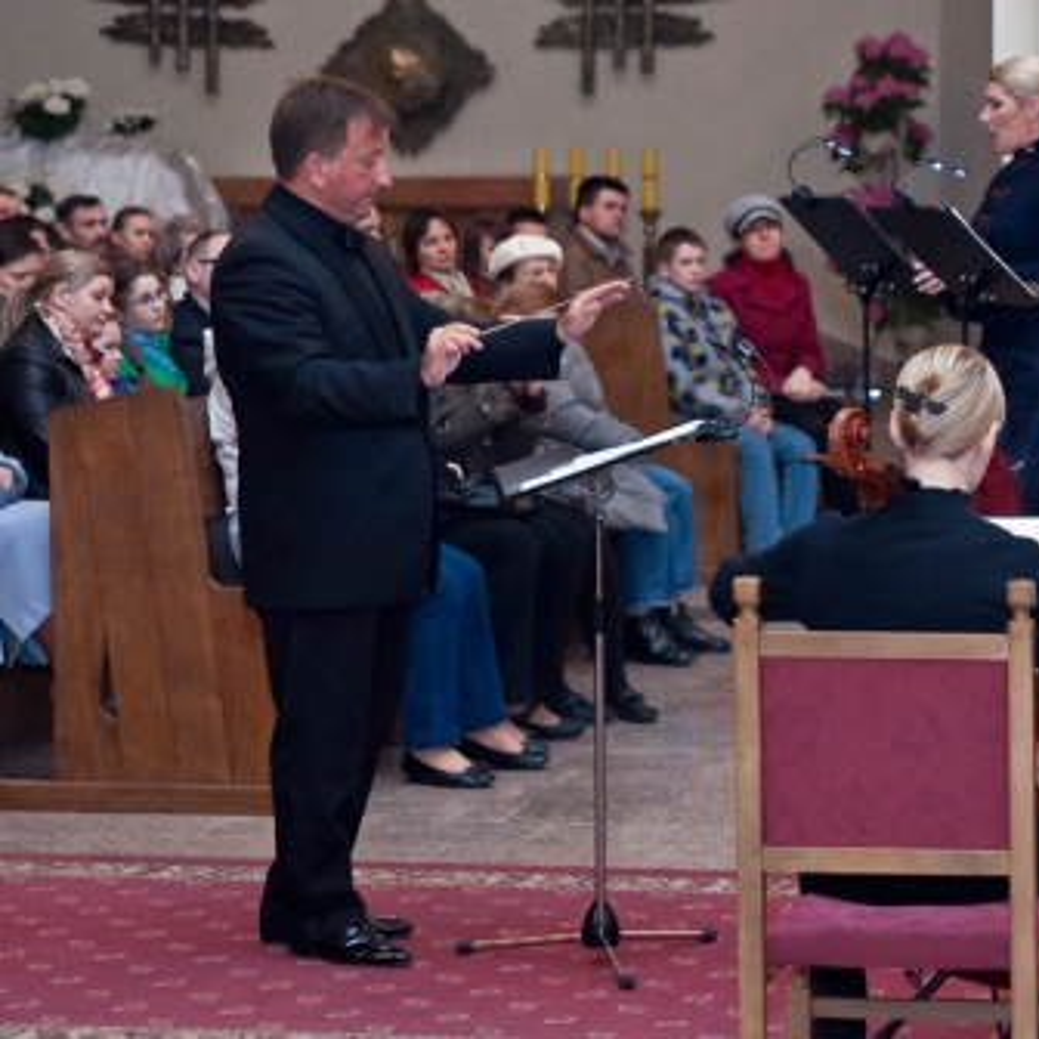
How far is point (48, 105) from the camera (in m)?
19.09
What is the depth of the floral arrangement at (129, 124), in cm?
1971.7
